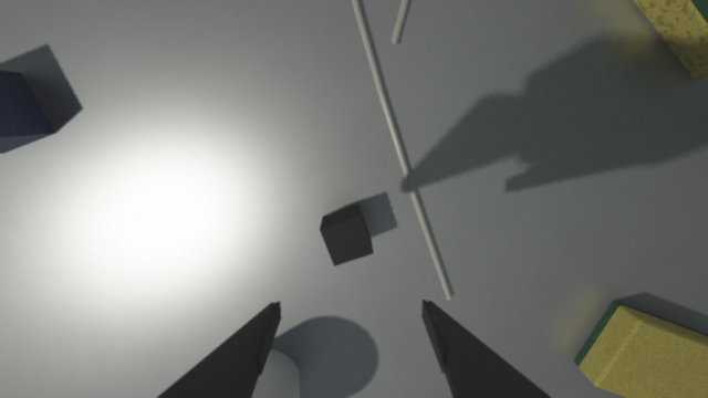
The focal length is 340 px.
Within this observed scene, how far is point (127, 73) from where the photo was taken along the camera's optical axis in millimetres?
229

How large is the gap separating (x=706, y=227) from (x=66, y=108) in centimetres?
48.2

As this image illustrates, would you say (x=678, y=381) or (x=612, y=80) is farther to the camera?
(x=678, y=381)

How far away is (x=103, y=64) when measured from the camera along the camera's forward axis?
8.95 inches

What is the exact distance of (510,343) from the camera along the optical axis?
28.9cm

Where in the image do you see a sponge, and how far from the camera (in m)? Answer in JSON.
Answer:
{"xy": [645, 355], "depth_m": 0.259}

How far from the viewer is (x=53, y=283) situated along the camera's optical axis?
0.269m

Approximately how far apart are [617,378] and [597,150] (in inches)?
7.05

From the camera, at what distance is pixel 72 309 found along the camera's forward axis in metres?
0.275

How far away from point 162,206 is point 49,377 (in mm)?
194

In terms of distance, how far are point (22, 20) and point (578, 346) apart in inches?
18.91

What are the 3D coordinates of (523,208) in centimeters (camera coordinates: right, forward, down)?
(12.9, 25.7, 0.7)

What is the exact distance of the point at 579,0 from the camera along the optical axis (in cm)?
22.1

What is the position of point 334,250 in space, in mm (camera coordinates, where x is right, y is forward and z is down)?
(-13, 233, 35)

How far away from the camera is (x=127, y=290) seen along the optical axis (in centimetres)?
27.1

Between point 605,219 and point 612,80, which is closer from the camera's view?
point 612,80

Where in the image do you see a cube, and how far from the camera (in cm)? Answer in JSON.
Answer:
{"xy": [346, 236], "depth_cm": 23.0}

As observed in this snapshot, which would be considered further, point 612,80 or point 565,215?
point 565,215

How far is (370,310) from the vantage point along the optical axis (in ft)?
0.914
